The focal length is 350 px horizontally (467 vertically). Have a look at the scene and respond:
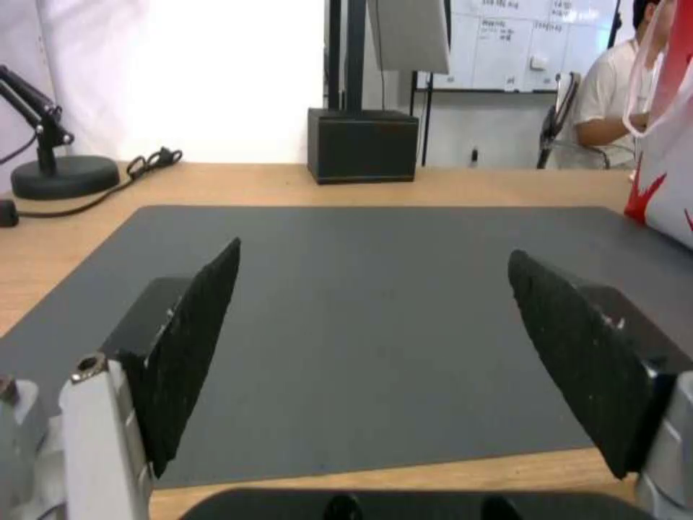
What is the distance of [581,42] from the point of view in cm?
285.7

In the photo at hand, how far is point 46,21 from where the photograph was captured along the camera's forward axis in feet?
2.20

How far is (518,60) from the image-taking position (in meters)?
2.81

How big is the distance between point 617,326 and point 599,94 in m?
2.27

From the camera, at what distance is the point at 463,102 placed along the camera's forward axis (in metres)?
3.03

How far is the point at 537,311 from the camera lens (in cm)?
11.3

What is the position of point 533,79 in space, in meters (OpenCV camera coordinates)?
(1.526, -1.112, 2.874)

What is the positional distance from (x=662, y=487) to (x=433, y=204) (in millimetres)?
550

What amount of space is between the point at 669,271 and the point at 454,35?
2.63 metres

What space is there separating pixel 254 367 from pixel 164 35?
0.66 m

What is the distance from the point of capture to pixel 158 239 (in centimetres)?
44.4

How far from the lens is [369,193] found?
0.64 metres

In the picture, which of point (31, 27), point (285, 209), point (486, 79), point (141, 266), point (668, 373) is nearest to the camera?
point (668, 373)

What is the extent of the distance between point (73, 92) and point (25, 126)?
9.7 cm

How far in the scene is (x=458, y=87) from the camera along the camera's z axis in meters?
2.80

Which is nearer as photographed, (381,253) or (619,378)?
(619,378)

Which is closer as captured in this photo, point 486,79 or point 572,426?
point 572,426

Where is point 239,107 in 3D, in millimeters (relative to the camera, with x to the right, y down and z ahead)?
(-237, -249, 762)

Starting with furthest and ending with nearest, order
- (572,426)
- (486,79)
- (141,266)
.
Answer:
(486,79), (141,266), (572,426)

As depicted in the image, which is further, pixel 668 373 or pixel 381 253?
pixel 381 253

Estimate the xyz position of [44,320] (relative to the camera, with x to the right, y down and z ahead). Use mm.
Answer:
(-269, 40, 305)

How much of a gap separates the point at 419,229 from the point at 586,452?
31.6 centimetres

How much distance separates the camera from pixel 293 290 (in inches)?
14.33
